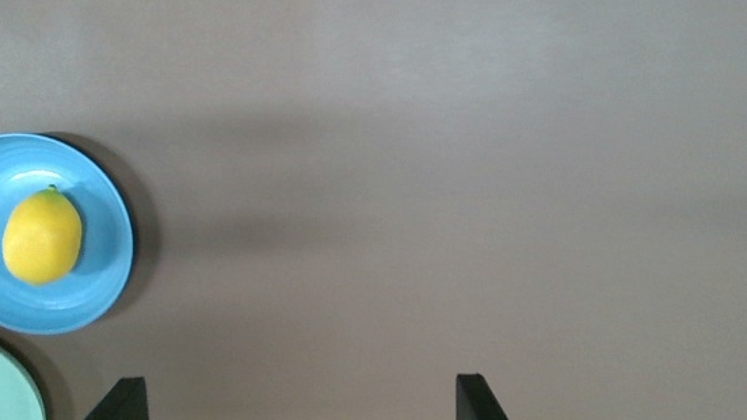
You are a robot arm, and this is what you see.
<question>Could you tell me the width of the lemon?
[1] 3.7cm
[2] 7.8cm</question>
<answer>2</answer>
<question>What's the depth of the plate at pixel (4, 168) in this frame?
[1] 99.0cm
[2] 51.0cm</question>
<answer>2</answer>
